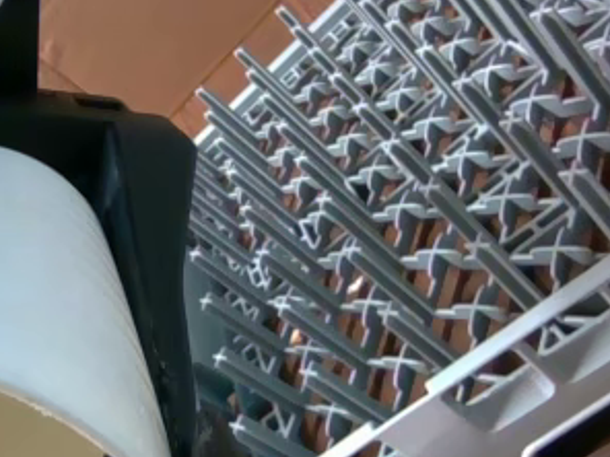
Estimate how far from the lens the spot at (17, 31) is.
a) 132 mm
b) 69 mm
c) 19 mm
d) 37 mm
-> a
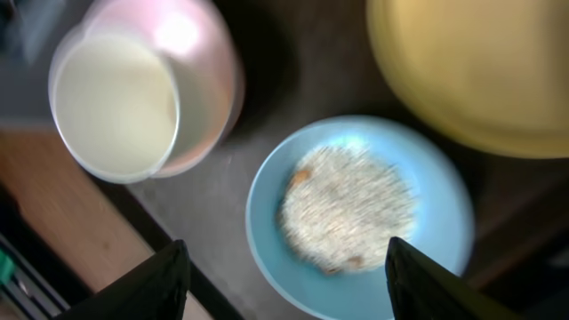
Estimate how far from the lens the spot at (453, 29) is.
a) 115 mm
b) 174 mm
-> b
